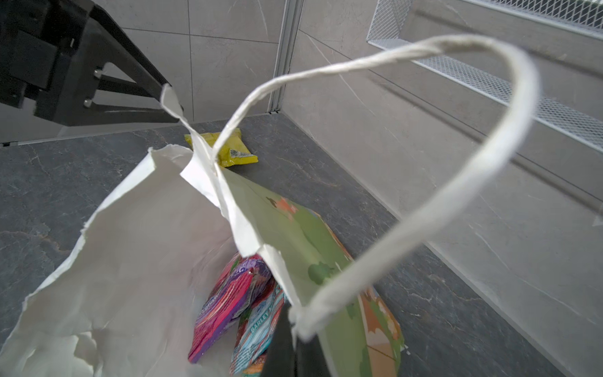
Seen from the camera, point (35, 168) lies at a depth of 38.4 centimetres.
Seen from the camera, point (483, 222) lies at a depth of 44.1 centimetres.
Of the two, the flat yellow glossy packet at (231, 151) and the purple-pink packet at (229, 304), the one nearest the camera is the purple-pink packet.
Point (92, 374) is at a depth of 20.9 centimetres.
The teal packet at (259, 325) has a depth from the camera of 21.5 centimetres.
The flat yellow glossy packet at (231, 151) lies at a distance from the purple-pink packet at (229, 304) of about 32.9 centimetres.
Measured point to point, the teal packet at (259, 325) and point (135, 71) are 22.4 centimetres apart.
